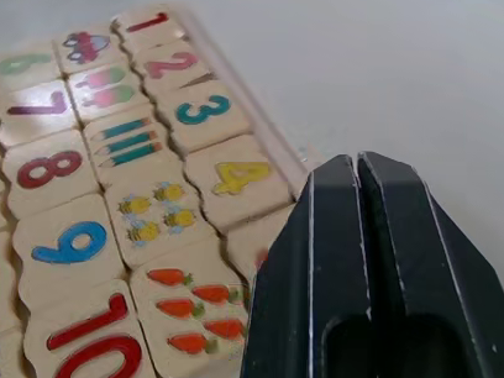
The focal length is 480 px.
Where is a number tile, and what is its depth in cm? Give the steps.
Position in the image: (188, 293)
Edge pixels: (143, 325), (242, 294)
Span in pixels = √((242 - 143)² + (325 - 294)²) = 104 px
Actual span ≈ 2.7 cm
Distance = focal length × actual span / span in pixels = 480 × 2.7 / 104 = 12.5 cm
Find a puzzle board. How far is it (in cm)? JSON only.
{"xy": [94, 161], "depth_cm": 16.9}
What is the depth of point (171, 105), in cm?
18.9
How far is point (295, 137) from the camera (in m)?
0.179
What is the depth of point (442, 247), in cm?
6.7
